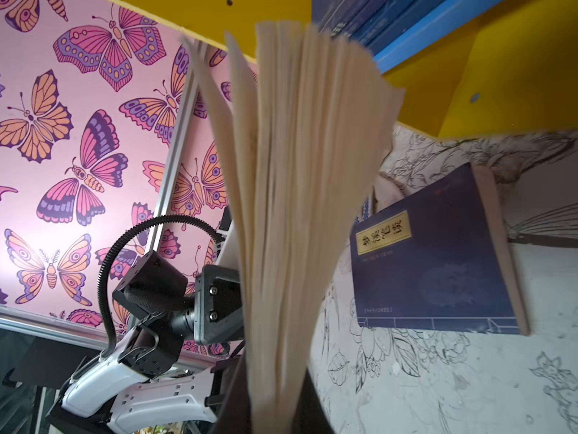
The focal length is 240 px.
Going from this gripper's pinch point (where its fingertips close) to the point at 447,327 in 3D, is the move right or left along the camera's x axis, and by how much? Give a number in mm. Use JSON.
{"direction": "right", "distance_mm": 147}

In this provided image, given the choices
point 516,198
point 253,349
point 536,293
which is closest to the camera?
point 253,349

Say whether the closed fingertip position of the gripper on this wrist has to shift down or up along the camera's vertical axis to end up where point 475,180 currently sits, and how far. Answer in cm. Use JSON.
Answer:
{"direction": "up", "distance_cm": 7.8}

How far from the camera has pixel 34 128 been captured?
551mm

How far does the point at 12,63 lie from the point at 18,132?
148 mm

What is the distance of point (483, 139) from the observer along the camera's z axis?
255mm

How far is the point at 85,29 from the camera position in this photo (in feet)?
1.707

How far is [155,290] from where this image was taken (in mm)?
274

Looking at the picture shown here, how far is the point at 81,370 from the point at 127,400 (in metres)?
0.093

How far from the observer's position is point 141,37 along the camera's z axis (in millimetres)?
541

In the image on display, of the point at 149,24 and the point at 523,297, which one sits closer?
the point at 523,297

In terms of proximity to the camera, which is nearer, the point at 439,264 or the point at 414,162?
the point at 439,264

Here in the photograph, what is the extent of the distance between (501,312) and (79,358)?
1043 mm

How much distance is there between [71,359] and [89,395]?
1.797 feet

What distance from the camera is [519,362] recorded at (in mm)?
182

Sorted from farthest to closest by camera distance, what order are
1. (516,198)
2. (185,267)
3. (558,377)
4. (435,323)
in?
(185,267) > (435,323) > (516,198) > (558,377)

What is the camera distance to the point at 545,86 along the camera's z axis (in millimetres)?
204

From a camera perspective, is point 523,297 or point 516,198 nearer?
point 523,297

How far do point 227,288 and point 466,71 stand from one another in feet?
1.096

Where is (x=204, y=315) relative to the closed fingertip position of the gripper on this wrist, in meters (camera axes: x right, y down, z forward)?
(-0.068, 0.035, 0.121)

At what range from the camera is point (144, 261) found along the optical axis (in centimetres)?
27.7

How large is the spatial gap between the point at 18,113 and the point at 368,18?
81.6 cm

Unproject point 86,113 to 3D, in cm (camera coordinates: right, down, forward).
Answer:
(-50.3, -24.1, 56.1)

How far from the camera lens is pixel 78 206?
23.88 inches

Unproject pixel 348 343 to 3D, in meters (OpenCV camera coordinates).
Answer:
(0.085, 0.171, 0.364)

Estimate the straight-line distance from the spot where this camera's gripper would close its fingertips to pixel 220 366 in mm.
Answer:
404

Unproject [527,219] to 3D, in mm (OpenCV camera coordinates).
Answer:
(182, 1, 202)
